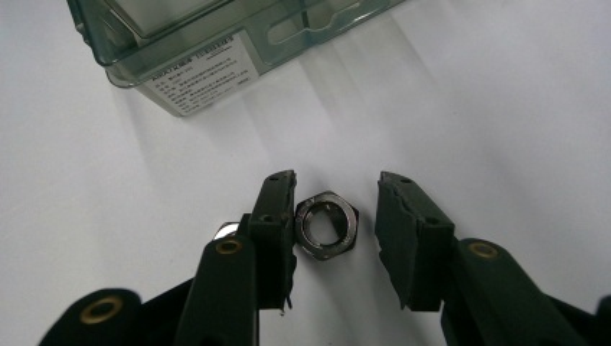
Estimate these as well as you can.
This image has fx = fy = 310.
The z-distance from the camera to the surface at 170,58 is 10 centimetres.
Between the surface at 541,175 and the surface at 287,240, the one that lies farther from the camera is the surface at 541,175.
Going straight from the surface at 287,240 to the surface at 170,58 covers 7 centimetres.
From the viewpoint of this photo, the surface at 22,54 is 16 centimetres away.
